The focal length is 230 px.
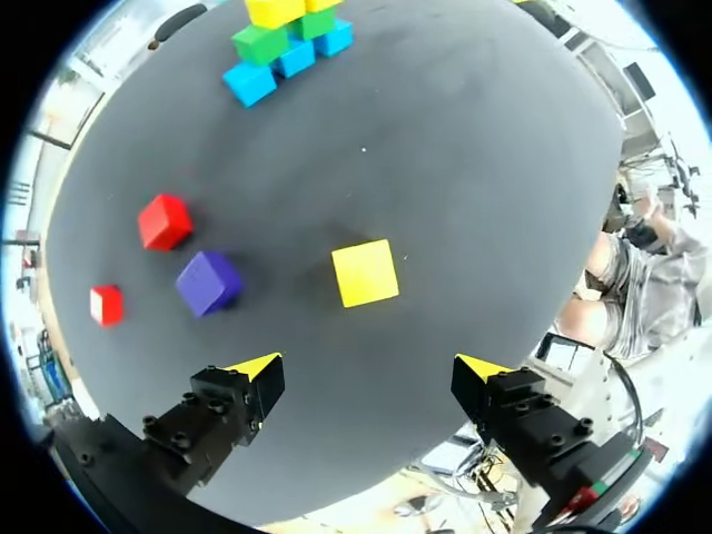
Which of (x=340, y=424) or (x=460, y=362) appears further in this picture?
(x=340, y=424)

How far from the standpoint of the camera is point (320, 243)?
0.148 meters

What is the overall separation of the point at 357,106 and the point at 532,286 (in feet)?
0.671

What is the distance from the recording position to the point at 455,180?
15.5cm

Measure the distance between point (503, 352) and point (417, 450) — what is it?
11.2cm

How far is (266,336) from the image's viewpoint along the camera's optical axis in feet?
0.477

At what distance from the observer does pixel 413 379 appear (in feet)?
0.508

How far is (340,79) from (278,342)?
0.211 metres

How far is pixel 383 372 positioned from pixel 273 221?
12.7 cm

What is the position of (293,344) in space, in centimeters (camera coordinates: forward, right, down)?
(14.7, -5.0, 4.9)

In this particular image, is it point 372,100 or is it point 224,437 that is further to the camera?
point 372,100

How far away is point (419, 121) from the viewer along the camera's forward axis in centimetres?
15.2

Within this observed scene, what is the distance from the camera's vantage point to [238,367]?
0.265 feet

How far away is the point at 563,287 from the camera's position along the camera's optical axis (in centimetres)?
16.9

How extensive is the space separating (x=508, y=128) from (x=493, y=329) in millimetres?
184

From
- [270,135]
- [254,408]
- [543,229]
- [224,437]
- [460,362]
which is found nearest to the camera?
[224,437]

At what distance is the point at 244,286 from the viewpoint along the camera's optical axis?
0.470ft

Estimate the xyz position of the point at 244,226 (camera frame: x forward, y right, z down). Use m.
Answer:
(0.143, -0.084, -0.031)

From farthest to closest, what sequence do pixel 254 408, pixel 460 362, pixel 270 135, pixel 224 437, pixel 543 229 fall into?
1. pixel 543 229
2. pixel 270 135
3. pixel 460 362
4. pixel 254 408
5. pixel 224 437

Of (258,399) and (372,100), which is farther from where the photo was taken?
(372,100)

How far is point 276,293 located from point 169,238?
0.305 feet

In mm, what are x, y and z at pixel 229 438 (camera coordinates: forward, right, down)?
(50, -43, 52)

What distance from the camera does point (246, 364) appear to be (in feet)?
0.282
